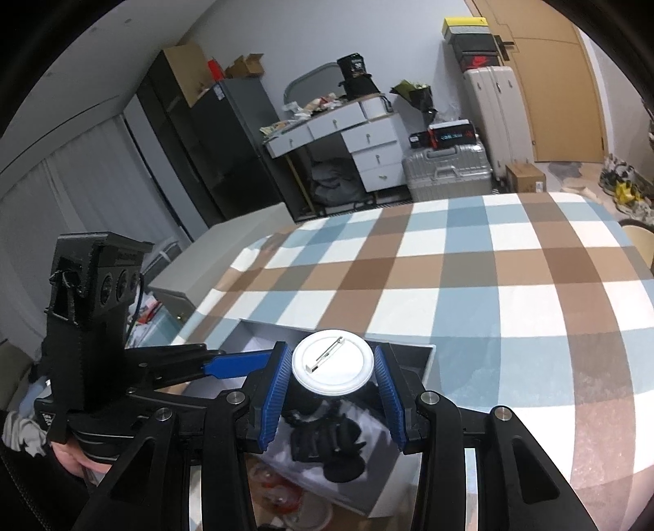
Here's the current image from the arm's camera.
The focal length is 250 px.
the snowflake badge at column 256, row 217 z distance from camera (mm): No snowflake badge in view.
the spot at column 352, row 496 depth (from camera) (mm): 123
deeper of the white round pin badge at column 333, row 367 and the spot at column 404, row 433: white round pin badge at column 333, row 367
the spot at column 147, row 163 depth (mm): 2273
